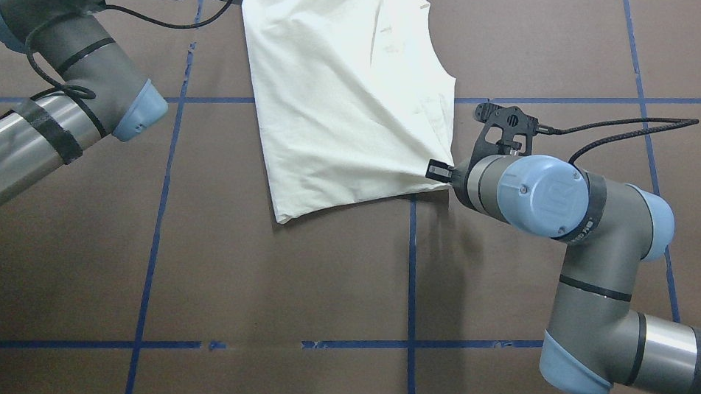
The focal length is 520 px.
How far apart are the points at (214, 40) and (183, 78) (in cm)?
8.9
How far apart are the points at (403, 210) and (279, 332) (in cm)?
25.8
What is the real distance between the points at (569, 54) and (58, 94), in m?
0.77
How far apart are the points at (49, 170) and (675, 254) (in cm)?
85.6
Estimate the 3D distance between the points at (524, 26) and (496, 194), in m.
0.52
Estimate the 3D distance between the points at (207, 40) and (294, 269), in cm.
45.5
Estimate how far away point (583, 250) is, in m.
0.54
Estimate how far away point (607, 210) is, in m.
0.52
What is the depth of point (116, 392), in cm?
73.2
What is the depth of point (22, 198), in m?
0.82
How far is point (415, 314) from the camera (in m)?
0.77
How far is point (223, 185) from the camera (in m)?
0.84
